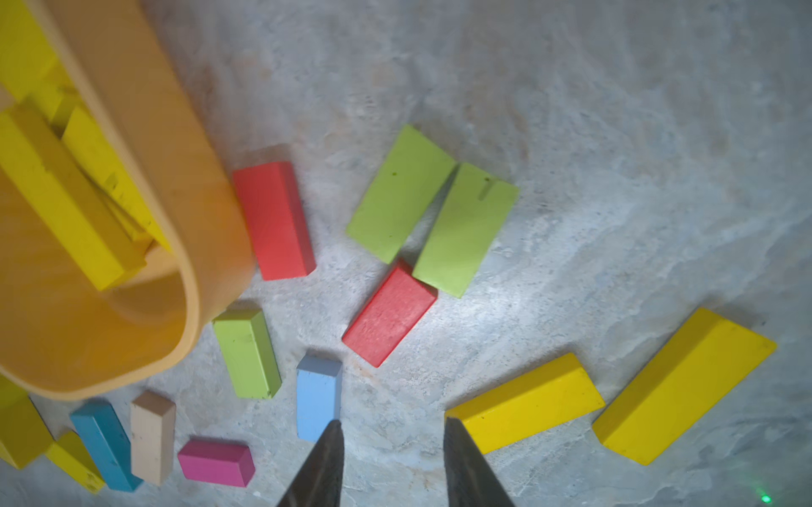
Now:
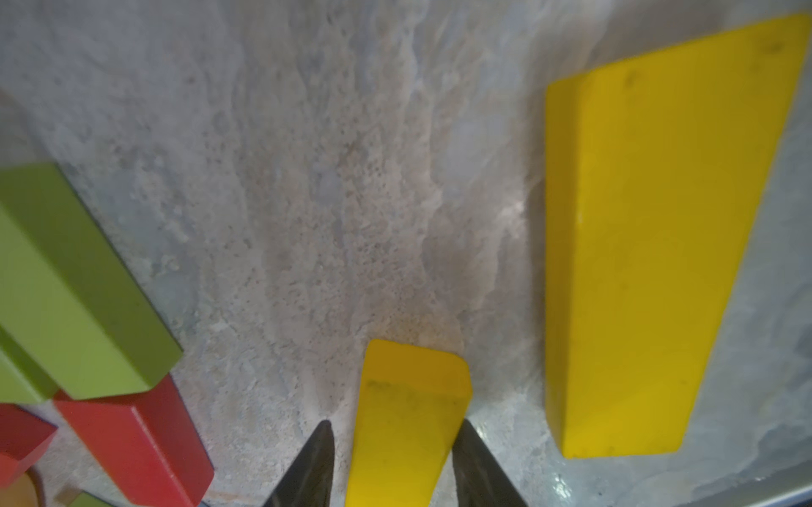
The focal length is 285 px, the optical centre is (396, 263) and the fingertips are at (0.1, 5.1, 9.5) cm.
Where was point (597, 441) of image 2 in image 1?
[621, 444]
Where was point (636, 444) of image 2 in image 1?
[634, 455]
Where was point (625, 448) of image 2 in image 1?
[629, 453]
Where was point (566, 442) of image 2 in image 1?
[608, 437]
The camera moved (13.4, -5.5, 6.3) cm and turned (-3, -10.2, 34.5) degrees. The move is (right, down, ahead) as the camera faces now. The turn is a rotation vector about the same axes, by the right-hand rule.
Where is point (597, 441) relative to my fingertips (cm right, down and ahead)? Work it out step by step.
In image 1: (621, 444)
Lens distortion: small, but non-square pixels can throw off triangulation
Estimated depth ≈ 7.7 cm
Right of the camera ≈ 5.5 cm
Down from the camera ≈ 4.5 cm
From the fingertips = (right, down, depth) − fingertips = (5.5, 4.5, 7.7) − (0.1, 5.1, 9.5) = (5.4, -0.6, -1.8) cm
Would the fingertips close on that exact spot? no
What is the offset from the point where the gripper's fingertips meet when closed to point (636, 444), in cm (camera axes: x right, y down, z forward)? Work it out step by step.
In image 1: (634, 455)
Lens distortion: small, but non-square pixels can throw off triangulation
Estimated depth ≈ 7.6 cm
Right of the camera ≈ 6.5 cm
Down from the camera ≈ 4.5 cm
From the fingertips = (right, down, depth) − fingertips = (6.5, 4.5, 7.6) − (0.1, 5.1, 9.5) = (6.4, -0.6, -1.9) cm
Would the fingertips close on that exact spot? no
